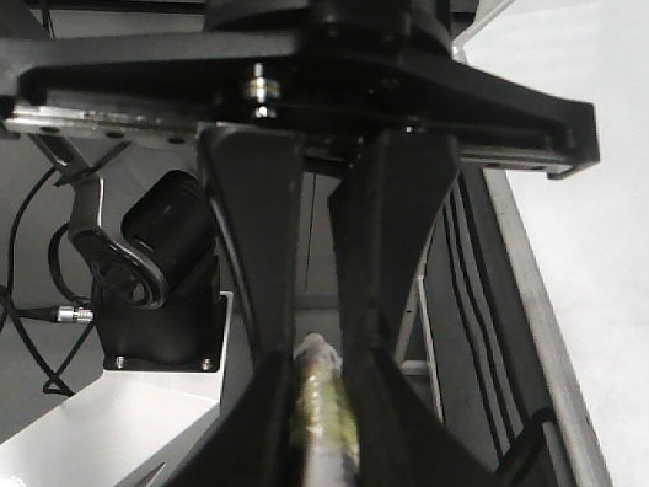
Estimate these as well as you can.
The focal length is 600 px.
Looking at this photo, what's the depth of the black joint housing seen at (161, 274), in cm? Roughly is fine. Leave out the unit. 40
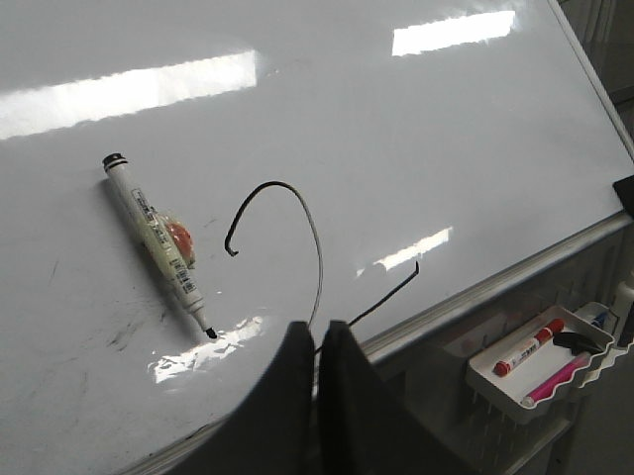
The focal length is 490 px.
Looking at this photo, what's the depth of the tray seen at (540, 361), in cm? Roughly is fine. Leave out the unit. 60
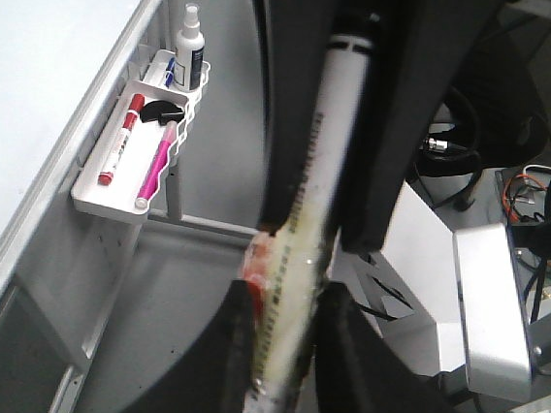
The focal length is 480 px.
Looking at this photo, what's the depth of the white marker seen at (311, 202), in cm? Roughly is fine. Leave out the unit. 10
